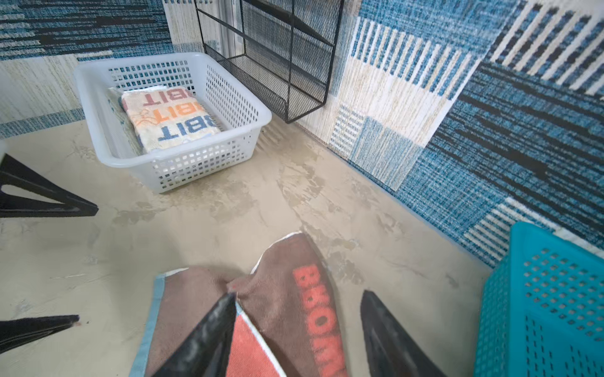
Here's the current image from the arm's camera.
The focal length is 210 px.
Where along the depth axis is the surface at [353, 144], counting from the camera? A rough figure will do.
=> Looks like 50 centimeters.
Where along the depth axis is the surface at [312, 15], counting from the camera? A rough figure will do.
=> Looks like 45 centimeters.
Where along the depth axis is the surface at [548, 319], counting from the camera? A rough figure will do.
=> Looks like 31 centimeters.
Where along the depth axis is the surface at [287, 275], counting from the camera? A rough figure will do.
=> Looks like 29 centimeters.
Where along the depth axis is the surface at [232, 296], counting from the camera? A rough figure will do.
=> Looks like 9 centimeters.
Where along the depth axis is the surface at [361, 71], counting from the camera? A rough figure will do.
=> Looks like 43 centimeters.
